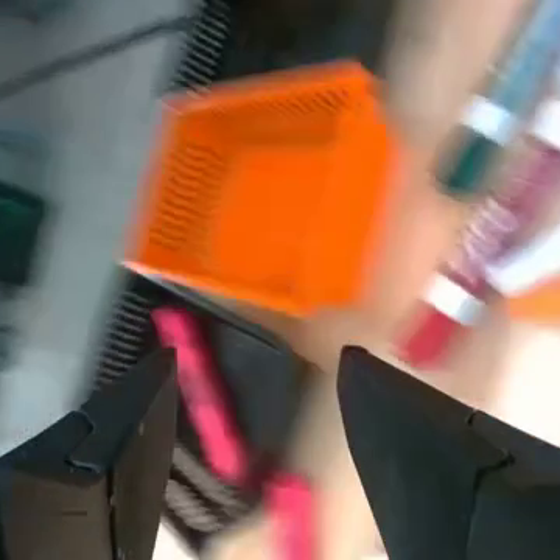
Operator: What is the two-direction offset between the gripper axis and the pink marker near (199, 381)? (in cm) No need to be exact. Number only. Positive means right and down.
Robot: (-2, 11)
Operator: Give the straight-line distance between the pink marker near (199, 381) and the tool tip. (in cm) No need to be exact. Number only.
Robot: 21
